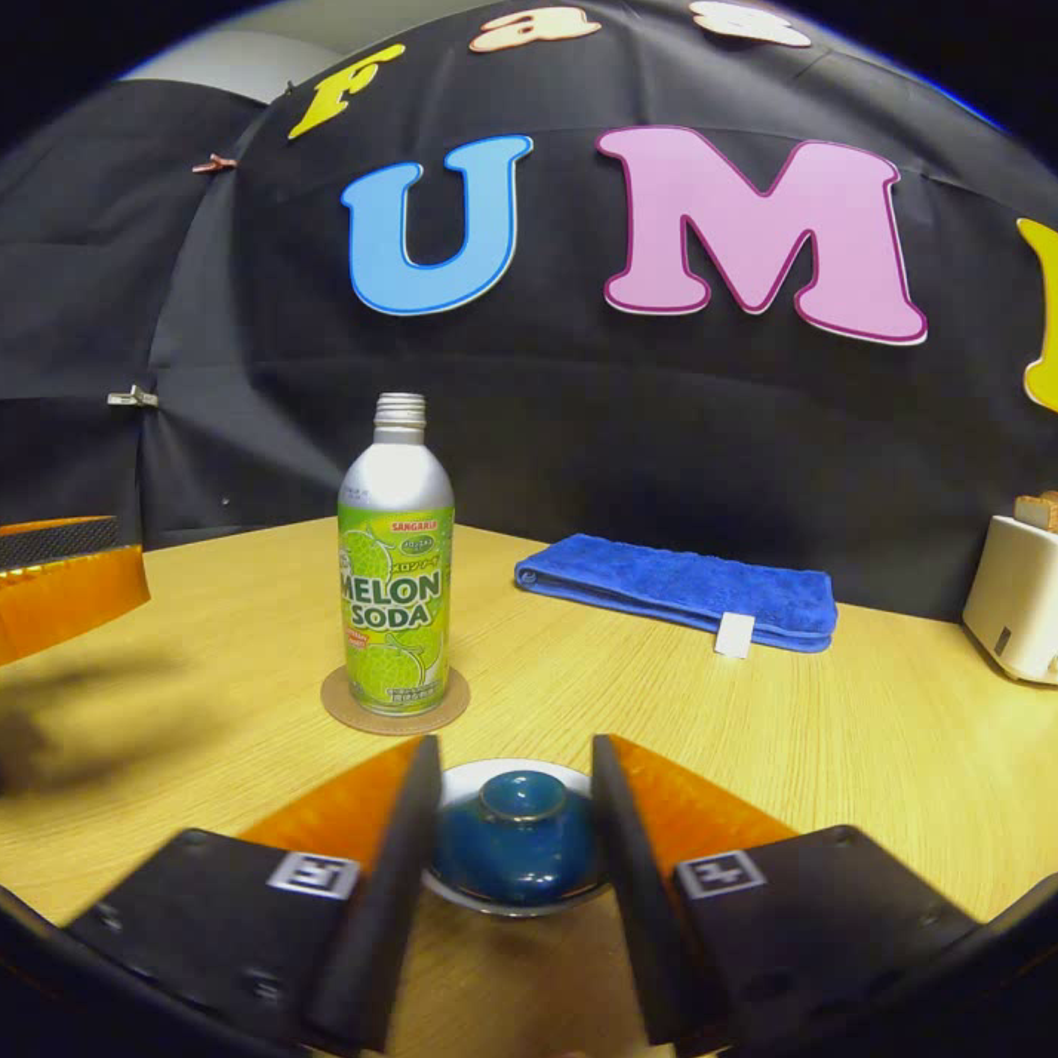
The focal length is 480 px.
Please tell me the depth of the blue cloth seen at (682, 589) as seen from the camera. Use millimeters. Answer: 482 millimeters
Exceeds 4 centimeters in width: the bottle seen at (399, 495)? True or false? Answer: True
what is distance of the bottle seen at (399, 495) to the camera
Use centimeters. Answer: 22.5 centimeters
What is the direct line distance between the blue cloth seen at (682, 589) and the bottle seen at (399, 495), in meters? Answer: 0.356 meters
